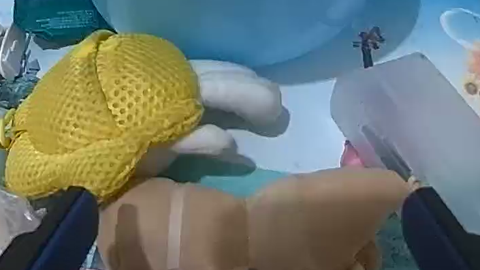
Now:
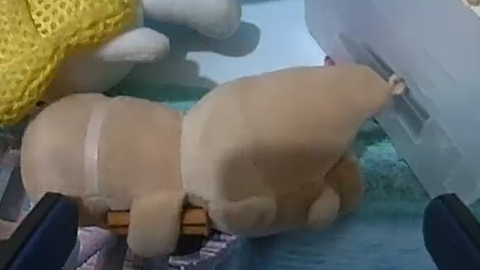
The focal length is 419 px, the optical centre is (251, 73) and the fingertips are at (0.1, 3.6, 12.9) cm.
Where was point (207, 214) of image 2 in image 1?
out of view
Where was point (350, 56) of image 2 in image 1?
[373, 149]
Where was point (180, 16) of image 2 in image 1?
[232, 106]
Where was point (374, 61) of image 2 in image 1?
[393, 157]
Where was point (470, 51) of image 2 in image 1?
[469, 147]
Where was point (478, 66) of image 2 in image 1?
[475, 160]
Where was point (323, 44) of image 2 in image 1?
[344, 130]
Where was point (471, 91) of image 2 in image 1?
[468, 182]
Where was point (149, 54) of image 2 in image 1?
[216, 150]
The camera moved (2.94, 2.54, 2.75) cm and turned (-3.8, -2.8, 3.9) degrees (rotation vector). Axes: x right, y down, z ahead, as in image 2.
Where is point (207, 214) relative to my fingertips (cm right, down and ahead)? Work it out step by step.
Match in image 1: out of view, so can't triangulate
Estimated depth ≈ 11.4 cm
Right of the camera ≈ -1.3 cm
Down from the camera ≈ 4.0 cm
Offset = (right, down, depth) − fingertips = (-1.3, 4.0, 11.4) − (0.1, 3.6, 12.9) = (-1.4, 0.4, -1.5) cm
Between the fingers? yes
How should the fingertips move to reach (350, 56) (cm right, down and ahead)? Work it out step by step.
Match in image 1: (373, 149)
Lens distortion: small
With the camera's turn undone = (373, 149) rotated by (3.8, 2.8, -3.9) degrees = (398, 112)
Shift in y = 112 − 56 = 56 px
Pixels from centre = 112 − 73 = 39 px
Depth = (focal length × move down − pixels from centre × move ahead) ÷ shift = (419 × 2.54 − 39 × 2.75) ÷ 56 = (1064.26 − 107.25) ÷ 56 = 957.01 ÷ 56 = 17.1 cm
Right of the camera = (x − centre x) × depth ÷ focal length = (350 − 251) × 17.1 ÷ 419 = 4.0 cm
Down from the camera = (y − centre y) × depth ÷ focal length = (56 − 73) × 17.1 ÷ 419 = -0.7 cm
Offset = (right, down, depth) − fingertips = (4.0, -0.7, 17.1) − (0.1, 3.6, 12.9) = (3.9, -4.3, 4.2) cm
Between the fingers? no
